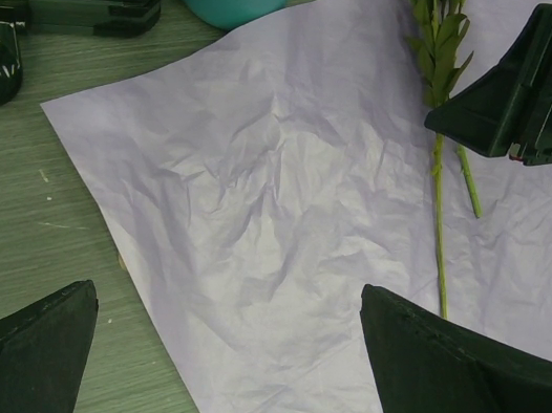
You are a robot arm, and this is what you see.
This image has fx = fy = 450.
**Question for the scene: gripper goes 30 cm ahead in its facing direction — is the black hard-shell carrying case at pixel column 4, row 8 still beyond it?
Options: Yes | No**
No

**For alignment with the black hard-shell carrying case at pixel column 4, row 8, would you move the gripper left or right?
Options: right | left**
left

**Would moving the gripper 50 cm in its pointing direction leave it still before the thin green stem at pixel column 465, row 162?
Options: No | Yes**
No

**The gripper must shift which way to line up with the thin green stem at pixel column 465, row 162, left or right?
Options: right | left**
right

